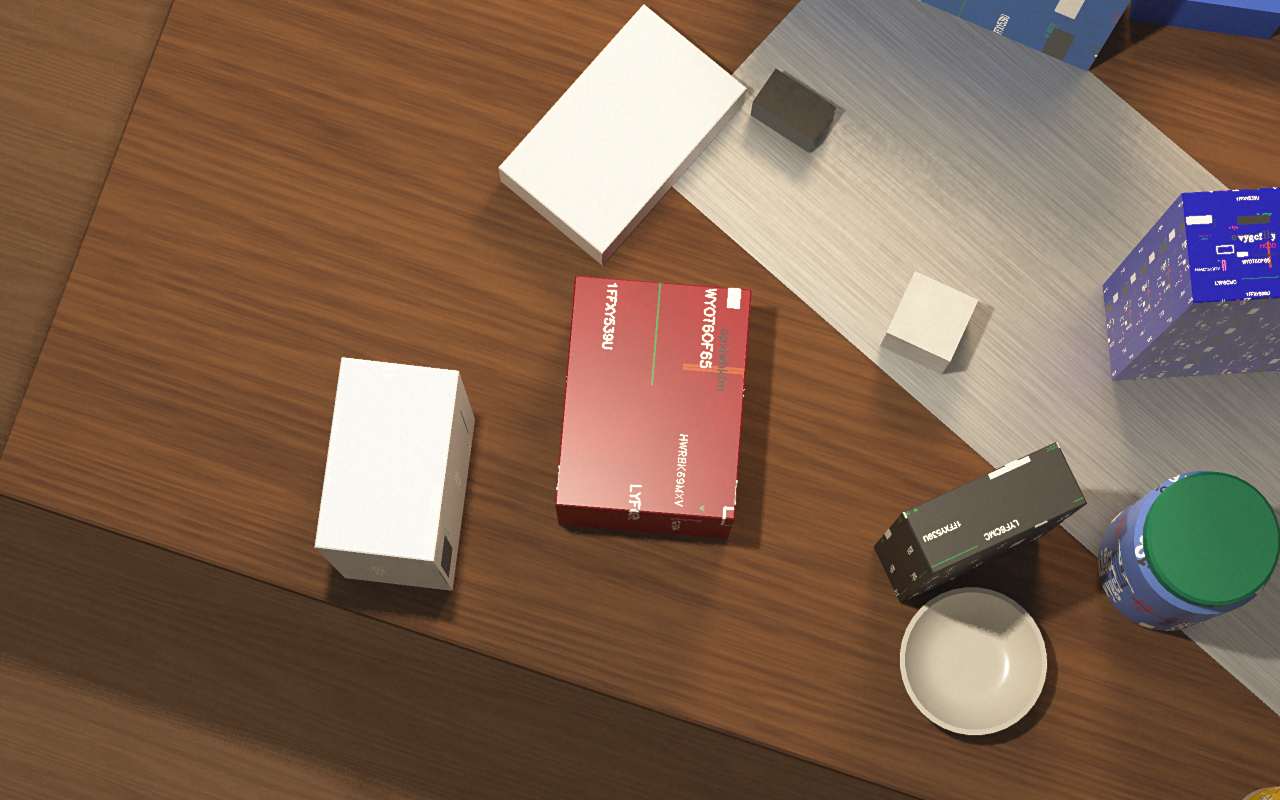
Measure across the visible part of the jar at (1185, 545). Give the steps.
Physical size ≈ 7.8 cm
Edges: (1150, 492), (1229, 611)
Size in pixels = sqrt((1229 - 1150)^2 + (611 - 492)^2) = 143 px
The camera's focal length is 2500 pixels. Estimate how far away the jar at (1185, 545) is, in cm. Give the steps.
Distance from the camera = focal length * physical size / size in pixels = 2500 * 7.8 / 143 = 136.4 cm
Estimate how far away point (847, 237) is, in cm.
152.0
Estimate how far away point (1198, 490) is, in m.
1.361
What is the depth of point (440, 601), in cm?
147.9
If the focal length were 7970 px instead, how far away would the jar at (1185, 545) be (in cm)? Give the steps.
Distance from the camera = focal length * physical size / size in pixels = 7970 * 7.8 / 143 = 434.7 cm
